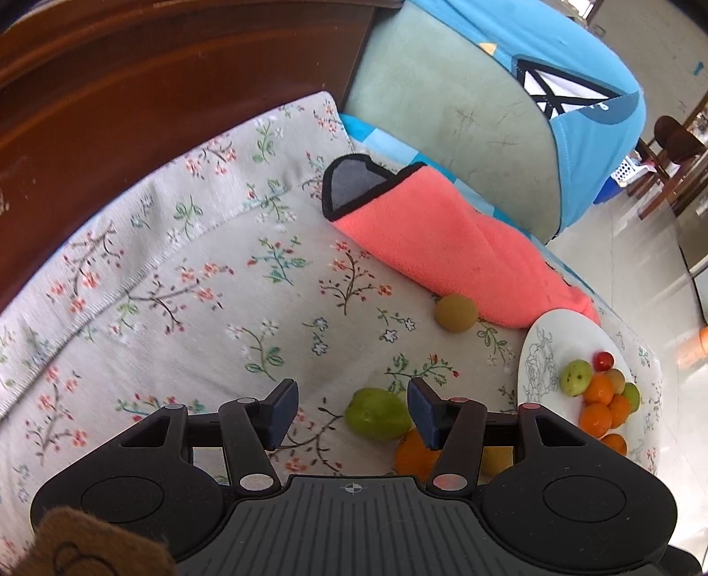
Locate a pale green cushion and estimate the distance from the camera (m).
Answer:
(447, 110), 0.315 m

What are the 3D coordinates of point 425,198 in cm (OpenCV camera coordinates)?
(5.6, -8.6, 24.8)

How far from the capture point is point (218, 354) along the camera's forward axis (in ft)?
0.577

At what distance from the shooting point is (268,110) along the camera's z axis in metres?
0.255

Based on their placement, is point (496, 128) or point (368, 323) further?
point (496, 128)

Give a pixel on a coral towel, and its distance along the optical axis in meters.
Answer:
(447, 239), 0.244 meters

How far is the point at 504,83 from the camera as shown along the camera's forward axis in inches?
10.11

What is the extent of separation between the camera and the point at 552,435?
77 mm

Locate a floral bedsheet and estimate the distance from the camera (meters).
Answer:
(186, 275), 0.195 meters

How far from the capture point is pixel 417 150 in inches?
14.56

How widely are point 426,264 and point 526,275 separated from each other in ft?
0.335

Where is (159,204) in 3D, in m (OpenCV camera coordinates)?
(-0.132, -0.069, 0.188)

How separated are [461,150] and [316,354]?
0.294 metres

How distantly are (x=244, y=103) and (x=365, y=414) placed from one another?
0.250 m

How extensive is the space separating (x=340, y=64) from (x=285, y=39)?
0.348ft

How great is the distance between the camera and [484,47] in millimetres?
239

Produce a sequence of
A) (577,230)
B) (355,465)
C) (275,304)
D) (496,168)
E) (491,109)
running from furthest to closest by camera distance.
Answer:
1. (577,230)
2. (496,168)
3. (491,109)
4. (275,304)
5. (355,465)

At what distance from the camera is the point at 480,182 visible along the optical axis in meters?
0.353

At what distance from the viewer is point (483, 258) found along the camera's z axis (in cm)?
24.8

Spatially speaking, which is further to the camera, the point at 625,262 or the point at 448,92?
the point at 625,262
